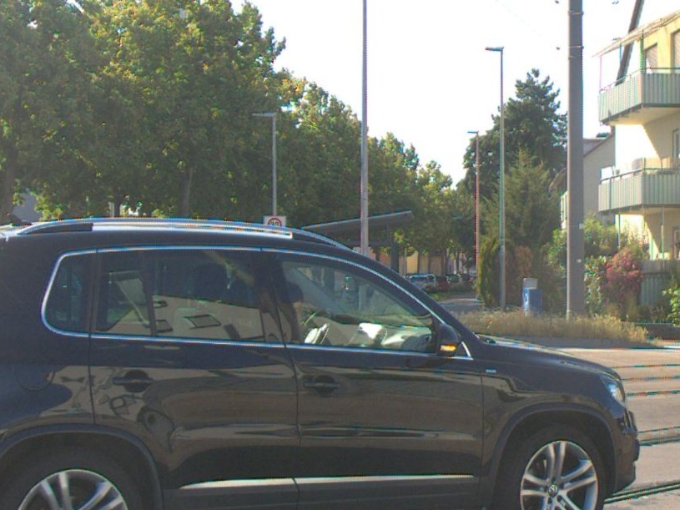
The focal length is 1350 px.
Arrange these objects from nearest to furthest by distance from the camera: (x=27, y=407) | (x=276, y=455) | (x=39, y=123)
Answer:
(x=27, y=407) → (x=276, y=455) → (x=39, y=123)

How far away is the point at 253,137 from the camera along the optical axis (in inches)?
2118

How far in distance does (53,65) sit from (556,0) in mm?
19955

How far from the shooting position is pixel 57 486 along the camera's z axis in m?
5.97

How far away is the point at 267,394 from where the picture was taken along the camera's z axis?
632cm

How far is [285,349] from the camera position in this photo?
6458 millimetres

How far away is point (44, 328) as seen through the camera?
5911 mm

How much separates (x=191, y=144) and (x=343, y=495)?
154 ft

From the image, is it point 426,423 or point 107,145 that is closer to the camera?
point 426,423

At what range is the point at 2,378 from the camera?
5.85m

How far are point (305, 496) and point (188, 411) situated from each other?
0.71 metres

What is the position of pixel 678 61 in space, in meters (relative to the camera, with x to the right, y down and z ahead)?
(10.04, -5.48, 39.51)

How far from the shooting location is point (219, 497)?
6.22m

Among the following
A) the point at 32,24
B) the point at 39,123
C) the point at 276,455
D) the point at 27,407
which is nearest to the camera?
the point at 27,407

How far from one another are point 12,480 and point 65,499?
25 cm

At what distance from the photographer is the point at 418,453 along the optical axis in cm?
665

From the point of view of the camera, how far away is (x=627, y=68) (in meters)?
44.6

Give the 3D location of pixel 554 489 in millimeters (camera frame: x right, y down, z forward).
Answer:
(1132, 1181, 7058)

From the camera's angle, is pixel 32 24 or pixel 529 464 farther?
pixel 32 24

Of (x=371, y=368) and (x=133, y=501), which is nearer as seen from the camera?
(x=133, y=501)

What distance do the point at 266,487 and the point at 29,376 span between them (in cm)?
121

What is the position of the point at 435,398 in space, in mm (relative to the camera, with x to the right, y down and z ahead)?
(481, 681, 6703)

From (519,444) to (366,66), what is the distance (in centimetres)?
2353
